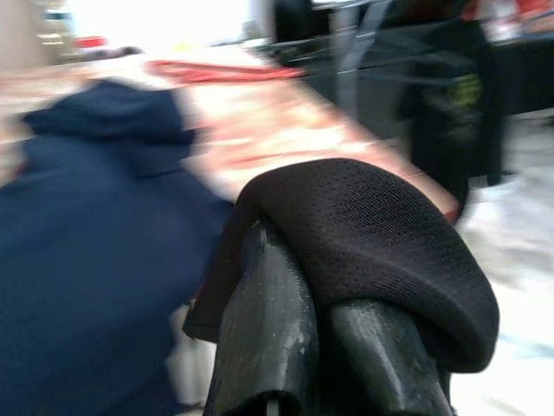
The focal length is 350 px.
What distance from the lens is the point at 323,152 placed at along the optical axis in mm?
355

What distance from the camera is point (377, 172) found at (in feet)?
0.255

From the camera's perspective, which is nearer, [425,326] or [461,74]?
[425,326]

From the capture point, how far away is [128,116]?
265 millimetres

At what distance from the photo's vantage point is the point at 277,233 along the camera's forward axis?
2.96 inches

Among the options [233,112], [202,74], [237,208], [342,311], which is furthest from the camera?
[202,74]

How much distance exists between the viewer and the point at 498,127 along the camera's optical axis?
878 mm

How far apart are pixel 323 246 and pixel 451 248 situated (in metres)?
0.027

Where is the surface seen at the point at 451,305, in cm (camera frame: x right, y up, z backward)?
(3.0, -1.7, -6.1)

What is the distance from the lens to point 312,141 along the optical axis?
378mm

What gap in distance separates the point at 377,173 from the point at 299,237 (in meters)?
0.024

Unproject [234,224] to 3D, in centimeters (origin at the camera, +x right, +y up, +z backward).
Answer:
(-1.3, -0.5, -10.0)

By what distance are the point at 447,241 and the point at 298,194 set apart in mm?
32

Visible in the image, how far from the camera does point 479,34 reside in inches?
33.76

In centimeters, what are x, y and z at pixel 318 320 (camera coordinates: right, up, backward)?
(0.7, -1.9, -6.0)

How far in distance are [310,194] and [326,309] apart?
2.5 centimetres

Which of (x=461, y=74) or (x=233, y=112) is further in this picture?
(x=461, y=74)

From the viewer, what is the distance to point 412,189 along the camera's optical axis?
3.06 inches

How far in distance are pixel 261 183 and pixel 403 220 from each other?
0.033 metres

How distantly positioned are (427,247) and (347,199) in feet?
0.060

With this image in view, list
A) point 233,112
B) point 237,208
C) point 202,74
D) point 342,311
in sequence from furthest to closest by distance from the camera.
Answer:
point 202,74 > point 233,112 > point 237,208 > point 342,311

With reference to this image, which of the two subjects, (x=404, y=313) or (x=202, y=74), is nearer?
(x=404, y=313)

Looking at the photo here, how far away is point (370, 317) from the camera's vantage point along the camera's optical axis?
0.186 ft
